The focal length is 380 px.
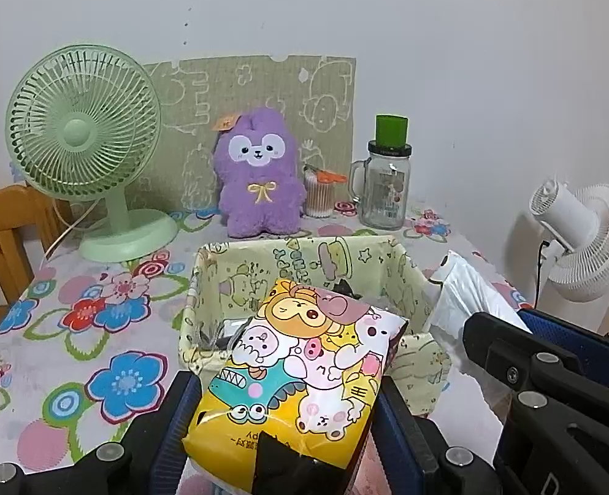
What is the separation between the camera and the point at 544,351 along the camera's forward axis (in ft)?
0.300

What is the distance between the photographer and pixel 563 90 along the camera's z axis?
0.704 metres

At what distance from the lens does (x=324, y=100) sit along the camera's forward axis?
0.655 m

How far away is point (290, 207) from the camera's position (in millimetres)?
592

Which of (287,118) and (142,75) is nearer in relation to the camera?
(142,75)

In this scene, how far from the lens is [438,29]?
61.7 centimetres

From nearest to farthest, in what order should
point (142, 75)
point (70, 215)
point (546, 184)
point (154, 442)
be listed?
point (154, 442)
point (142, 75)
point (70, 215)
point (546, 184)

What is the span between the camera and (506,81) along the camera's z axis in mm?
683

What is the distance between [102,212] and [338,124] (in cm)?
47.9

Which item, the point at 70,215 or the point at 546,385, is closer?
the point at 546,385

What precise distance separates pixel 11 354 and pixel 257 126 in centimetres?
50.2

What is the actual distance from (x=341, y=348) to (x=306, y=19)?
2.095 feet

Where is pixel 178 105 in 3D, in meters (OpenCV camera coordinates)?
(-0.219, -0.256, 0.612)

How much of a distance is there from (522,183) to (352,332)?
878mm

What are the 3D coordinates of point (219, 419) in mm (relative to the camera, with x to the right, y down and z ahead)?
(-23, 46, 93)

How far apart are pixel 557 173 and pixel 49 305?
3.614 ft

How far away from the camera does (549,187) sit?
67.9 cm

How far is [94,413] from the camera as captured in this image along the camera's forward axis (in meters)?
0.277

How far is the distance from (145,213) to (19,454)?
0.474m

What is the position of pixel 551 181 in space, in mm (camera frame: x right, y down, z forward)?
(532, -154, 683)

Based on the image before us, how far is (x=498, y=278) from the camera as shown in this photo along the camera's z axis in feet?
1.631

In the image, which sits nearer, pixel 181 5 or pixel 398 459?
pixel 398 459

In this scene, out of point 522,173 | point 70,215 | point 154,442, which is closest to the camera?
point 154,442
